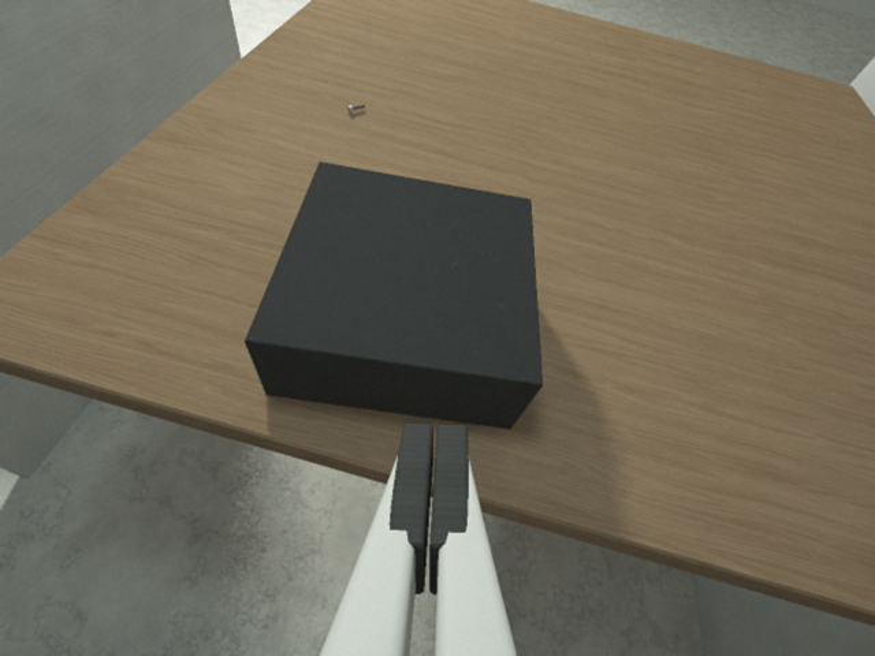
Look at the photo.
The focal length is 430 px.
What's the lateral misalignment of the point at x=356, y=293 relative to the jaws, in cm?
left: 6.1 centimetres
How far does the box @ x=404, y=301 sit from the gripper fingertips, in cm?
18.1 centimetres
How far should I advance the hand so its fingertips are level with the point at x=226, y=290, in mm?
243 millimetres
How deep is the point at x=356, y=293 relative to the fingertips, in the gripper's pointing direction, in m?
0.176 metres
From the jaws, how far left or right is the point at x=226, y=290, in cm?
left: 18.8 centimetres
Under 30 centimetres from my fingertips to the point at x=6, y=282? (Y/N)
N
